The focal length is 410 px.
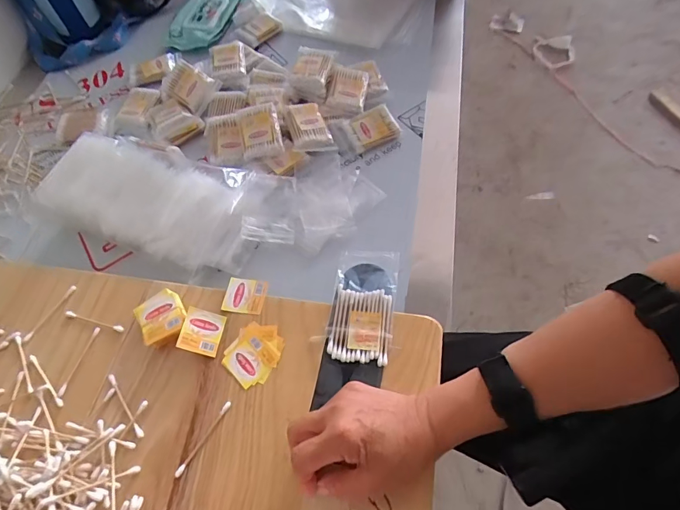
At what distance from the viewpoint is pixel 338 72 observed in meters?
0.636

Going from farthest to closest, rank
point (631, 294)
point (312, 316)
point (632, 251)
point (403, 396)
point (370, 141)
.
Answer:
point (632, 251), point (370, 141), point (312, 316), point (403, 396), point (631, 294)

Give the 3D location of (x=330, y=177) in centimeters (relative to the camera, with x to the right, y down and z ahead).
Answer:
(-1.4, -10.8, 57.5)

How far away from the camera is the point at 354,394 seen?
34.7 cm

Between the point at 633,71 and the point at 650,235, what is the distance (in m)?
0.599

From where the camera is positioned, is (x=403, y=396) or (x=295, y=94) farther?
(x=295, y=94)

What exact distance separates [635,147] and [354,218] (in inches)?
39.30

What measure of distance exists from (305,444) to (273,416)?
70mm

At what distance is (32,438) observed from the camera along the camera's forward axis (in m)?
0.379

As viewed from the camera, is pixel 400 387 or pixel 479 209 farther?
pixel 479 209

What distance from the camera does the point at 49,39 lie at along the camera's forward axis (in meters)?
0.748

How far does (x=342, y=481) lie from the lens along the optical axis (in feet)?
1.057

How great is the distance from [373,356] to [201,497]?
190 mm

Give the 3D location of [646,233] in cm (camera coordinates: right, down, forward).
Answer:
(72.0, -5.1, 97.9)

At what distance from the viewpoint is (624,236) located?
98.2cm

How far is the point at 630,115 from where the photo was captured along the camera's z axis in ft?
3.806

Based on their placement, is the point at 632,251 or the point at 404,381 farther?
the point at 632,251

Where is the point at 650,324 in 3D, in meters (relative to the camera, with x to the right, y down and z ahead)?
(0.199, 0.044, 0.267)

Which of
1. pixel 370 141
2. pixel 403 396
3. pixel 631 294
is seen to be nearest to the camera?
pixel 631 294

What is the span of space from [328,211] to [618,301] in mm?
346

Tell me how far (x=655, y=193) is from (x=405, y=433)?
1064mm

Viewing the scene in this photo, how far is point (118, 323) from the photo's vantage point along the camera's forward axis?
439mm

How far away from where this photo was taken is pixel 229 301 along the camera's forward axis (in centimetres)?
44.4
